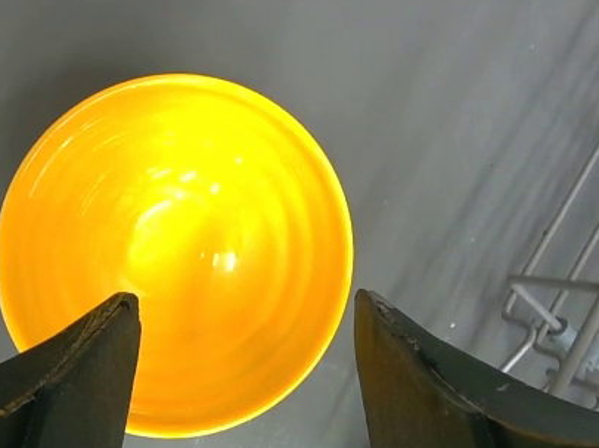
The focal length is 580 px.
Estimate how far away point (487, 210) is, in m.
0.30
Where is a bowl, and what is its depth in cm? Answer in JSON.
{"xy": [179, 192], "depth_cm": 23.6}
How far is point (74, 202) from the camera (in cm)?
21.1
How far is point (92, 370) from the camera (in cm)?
10.8
